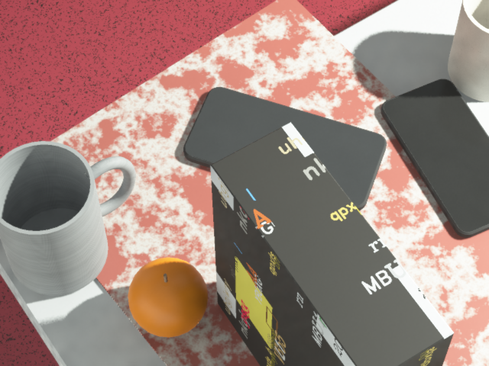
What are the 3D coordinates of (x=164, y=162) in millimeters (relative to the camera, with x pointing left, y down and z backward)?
(67, -17, -1048)

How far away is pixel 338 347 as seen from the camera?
742 mm

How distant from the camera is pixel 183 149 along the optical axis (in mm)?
1047

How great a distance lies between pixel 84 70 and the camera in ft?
6.08

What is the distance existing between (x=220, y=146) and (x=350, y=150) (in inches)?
4.28

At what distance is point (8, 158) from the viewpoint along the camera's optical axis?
3.065 feet

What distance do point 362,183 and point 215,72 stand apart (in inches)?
6.70

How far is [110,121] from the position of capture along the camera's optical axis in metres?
1.07

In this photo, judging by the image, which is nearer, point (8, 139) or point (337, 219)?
point (337, 219)

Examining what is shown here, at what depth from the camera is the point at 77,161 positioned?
0.94 meters

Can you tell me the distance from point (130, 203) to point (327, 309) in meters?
0.32

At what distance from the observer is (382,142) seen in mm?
1048

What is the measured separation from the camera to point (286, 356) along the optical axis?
866 millimetres

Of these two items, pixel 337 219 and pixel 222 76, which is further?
pixel 222 76

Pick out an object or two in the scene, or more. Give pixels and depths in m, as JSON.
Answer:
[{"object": "mug", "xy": [49, 202], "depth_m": 1.011}]

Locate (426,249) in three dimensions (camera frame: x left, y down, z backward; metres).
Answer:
(-0.147, 0.054, -1.006)

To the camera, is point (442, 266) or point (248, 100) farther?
point (248, 100)

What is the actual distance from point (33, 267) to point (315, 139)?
10.38 inches
